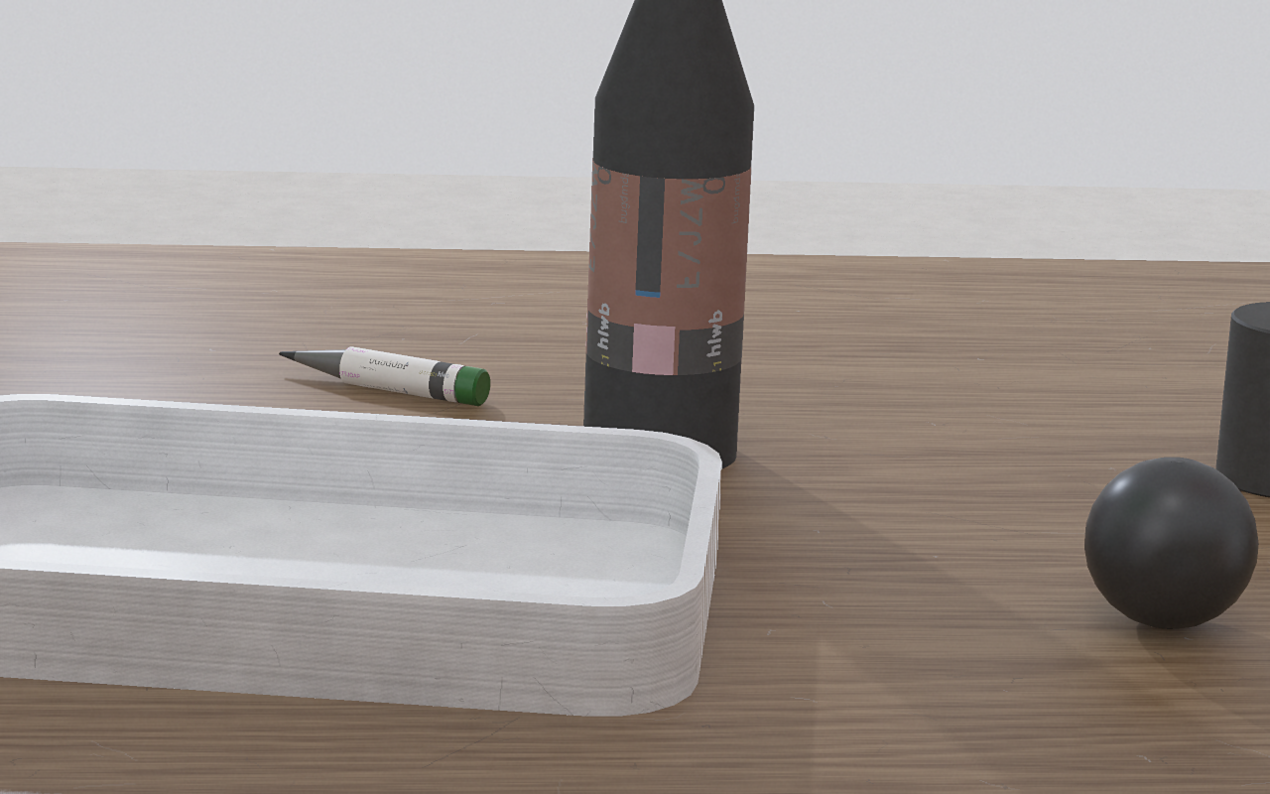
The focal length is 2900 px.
The estimated depth of the ball at x=1171, y=543 from the camera is 93 centimetres.
Looking through the camera, the marker at x=400, y=373 is about 118 centimetres away.
As far as I can tell, the surface at x=94, y=612 is 87 centimetres from the camera.
The actual distance between the surface at x=741, y=107 and the ball at x=1171, y=543 is close to 25 centimetres.
The marker at x=400, y=373 lies at a distance from the surface at x=1090, y=410 of about 29 centimetres.
From the viewpoint of this photo, the surface at x=411, y=556 is 99 centimetres away.
From where the picture was taken, the surface at x=1090, y=410 is about 120 centimetres away.
The distance between the lens and the surface at x=723, y=371 is 110 centimetres.
